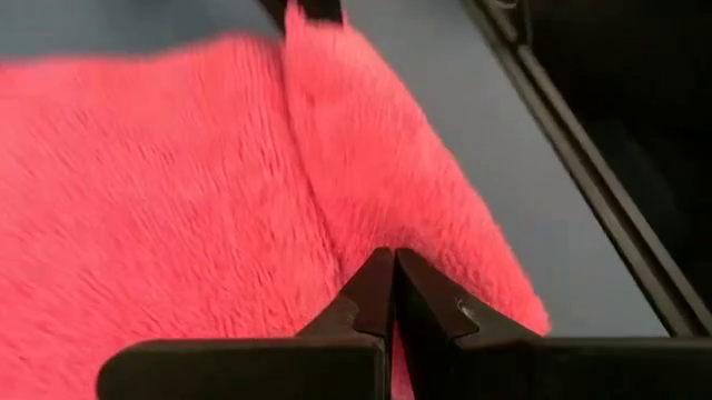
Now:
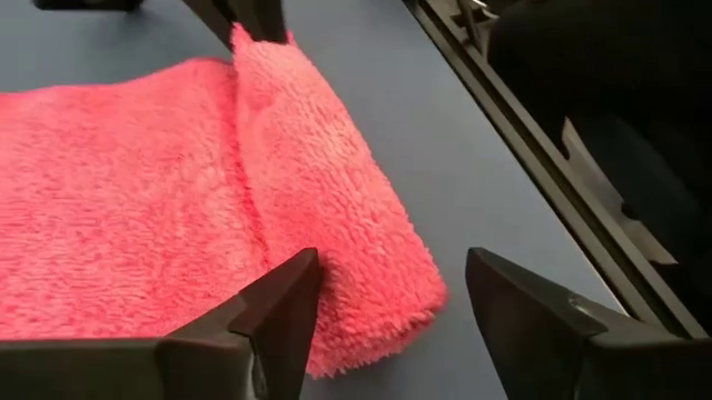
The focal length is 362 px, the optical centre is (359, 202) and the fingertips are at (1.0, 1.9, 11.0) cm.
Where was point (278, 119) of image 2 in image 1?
[352, 121]
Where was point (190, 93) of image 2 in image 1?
[232, 77]
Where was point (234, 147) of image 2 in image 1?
[289, 143]
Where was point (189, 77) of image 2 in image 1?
[228, 57]
